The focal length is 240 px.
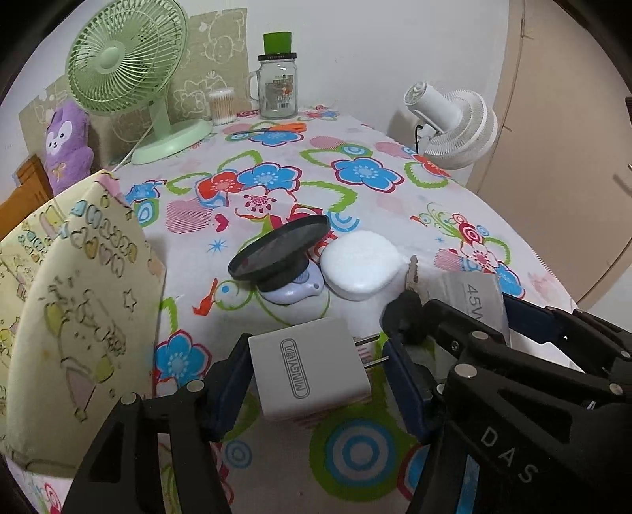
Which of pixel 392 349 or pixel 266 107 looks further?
pixel 266 107

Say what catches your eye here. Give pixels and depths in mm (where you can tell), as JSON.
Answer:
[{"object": "cotton swab tub", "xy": [222, 106], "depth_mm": 373}, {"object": "purple plush", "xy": [68, 146]}, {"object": "key", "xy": [410, 276], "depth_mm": 166}, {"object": "glass jar", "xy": [276, 82]}, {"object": "lilac gadget", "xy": [294, 286], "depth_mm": 149}, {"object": "black disc", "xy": [278, 246], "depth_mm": 151}]

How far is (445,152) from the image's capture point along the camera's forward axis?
54.5cm

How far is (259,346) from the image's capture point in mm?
98

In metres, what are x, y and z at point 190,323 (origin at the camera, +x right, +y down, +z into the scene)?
(-0.083, 0.031, 0.141)

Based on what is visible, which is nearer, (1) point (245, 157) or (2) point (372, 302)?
(2) point (372, 302)

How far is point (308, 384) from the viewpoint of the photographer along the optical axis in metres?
0.089

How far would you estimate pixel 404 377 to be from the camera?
0.255 ft

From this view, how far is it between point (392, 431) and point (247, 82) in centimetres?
63.7

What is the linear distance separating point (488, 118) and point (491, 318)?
0.653 meters

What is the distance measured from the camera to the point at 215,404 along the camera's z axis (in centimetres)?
6.5

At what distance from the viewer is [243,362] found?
0.091 m

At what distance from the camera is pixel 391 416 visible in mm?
111

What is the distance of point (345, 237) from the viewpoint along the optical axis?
6.47 inches

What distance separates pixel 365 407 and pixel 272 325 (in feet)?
0.236

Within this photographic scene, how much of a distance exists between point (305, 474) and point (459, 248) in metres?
0.205

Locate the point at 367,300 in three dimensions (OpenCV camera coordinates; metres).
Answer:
(0.032, 0.016, 0.155)

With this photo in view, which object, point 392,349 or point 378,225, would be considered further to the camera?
point 378,225
